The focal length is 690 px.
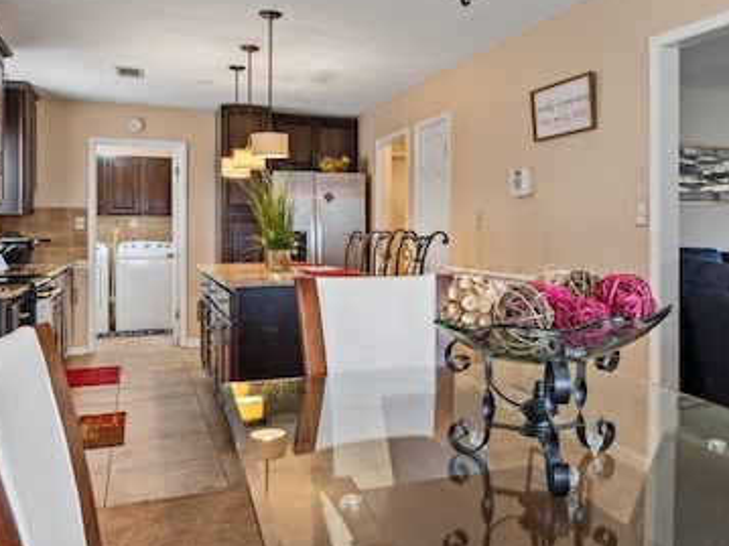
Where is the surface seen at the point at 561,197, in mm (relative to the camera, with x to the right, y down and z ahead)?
(1109, -423, 3768)

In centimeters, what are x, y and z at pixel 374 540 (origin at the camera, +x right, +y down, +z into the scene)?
(2, 45, 121)

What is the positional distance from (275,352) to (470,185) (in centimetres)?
193

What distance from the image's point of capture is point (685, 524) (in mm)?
1191

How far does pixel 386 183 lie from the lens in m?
6.99

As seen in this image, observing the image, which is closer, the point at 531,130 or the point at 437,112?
the point at 531,130

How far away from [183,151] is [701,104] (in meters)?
5.04

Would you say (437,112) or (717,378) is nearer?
(717,378)

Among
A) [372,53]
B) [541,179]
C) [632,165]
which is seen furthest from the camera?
[372,53]

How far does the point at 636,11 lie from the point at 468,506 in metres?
2.70

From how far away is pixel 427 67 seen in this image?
5.22 metres

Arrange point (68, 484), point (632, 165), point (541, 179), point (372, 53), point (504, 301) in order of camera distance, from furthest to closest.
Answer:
point (372, 53), point (541, 179), point (632, 165), point (504, 301), point (68, 484)

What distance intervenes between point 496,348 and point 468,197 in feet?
12.4

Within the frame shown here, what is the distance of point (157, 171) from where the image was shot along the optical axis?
850 centimetres

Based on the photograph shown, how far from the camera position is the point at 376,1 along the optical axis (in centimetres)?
370

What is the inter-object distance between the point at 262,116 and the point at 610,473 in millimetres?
6157

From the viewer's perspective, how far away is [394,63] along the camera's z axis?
16.8ft

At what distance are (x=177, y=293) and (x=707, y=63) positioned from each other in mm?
5400

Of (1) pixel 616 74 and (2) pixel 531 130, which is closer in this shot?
(1) pixel 616 74

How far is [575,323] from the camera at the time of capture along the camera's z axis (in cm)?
121

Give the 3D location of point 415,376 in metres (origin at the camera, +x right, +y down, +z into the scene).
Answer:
(0.18, 0.34, 2.32)

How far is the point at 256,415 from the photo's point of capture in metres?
1.97

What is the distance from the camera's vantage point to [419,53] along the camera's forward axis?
481 cm
